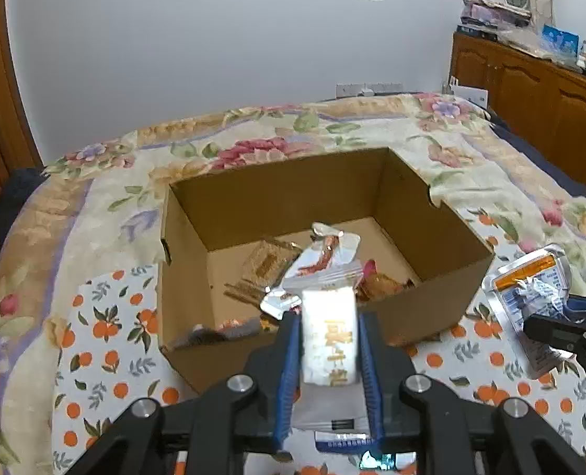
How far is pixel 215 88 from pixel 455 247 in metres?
1.59

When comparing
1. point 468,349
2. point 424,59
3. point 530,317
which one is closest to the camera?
point 530,317

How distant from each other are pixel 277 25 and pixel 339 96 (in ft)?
1.85

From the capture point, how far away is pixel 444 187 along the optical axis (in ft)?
2.00

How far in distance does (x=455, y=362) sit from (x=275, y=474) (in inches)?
9.11

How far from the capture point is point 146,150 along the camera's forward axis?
0.81 m

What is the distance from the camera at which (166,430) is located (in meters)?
0.07

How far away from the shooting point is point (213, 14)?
128.7cm

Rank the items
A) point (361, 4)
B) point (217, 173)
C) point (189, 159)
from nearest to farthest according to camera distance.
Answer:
point (217, 173) → point (189, 159) → point (361, 4)

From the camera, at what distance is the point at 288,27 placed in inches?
55.88

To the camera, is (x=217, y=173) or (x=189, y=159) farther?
(x=189, y=159)

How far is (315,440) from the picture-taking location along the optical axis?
26.3 centimetres

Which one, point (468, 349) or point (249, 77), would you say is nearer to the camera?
point (468, 349)

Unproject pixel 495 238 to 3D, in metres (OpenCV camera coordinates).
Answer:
(0.331, 0.001, 0.454)

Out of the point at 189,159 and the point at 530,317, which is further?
the point at 189,159

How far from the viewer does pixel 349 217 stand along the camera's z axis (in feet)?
1.63

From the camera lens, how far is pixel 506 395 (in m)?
0.27

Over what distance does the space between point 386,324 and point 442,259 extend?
0.13 metres

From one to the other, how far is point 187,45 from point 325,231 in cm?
145.0

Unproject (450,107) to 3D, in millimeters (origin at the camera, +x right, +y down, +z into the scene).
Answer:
(527, -451, 941)

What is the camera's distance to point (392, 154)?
1.383 feet

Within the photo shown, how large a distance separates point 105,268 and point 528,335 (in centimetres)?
57.4

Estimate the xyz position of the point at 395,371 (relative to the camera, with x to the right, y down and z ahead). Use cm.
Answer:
(2.9, 3.9, 8.3)
